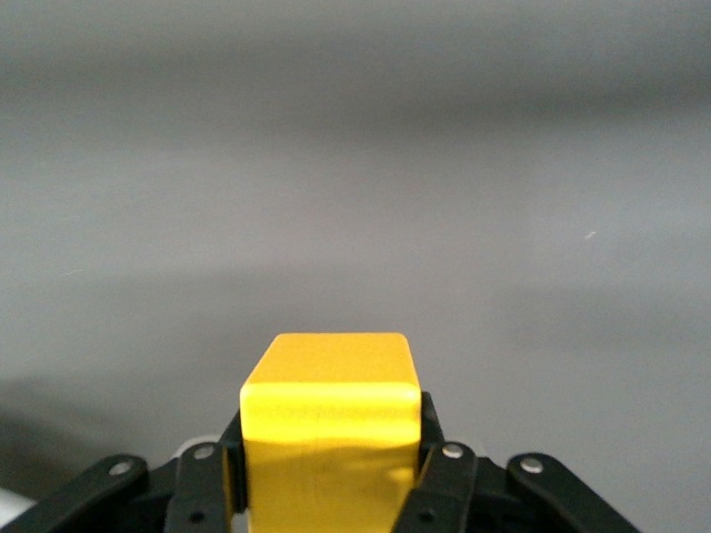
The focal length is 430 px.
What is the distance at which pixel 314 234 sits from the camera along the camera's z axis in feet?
1.320

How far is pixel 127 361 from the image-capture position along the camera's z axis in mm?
447

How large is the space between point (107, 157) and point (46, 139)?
0.063 meters

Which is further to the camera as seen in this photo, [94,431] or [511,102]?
[94,431]

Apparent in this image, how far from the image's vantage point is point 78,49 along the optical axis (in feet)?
1.274

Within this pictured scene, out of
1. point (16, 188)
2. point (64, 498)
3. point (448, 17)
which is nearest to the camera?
point (64, 498)

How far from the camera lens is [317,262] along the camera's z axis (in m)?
0.407

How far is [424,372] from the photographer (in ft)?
1.376

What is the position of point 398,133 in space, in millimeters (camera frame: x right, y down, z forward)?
(35, -118, 378)

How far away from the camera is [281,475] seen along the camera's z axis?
11.9cm

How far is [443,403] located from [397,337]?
296mm

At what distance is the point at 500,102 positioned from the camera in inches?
14.38

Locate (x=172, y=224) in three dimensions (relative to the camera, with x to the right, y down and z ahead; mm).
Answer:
(-179, -42, 413)

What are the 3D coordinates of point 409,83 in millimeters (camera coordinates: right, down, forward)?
(44, -159, 369)

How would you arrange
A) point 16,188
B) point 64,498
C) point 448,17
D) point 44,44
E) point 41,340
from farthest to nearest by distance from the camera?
point 41,340 > point 16,188 > point 44,44 > point 448,17 > point 64,498

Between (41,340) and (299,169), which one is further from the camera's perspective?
(41,340)

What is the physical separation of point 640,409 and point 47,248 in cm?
60.5

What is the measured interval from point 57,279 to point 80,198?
9.0cm

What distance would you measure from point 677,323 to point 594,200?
139 millimetres

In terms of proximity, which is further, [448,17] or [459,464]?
[448,17]

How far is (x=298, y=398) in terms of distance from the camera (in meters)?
0.115

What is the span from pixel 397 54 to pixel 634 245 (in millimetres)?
267

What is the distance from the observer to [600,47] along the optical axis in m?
0.350
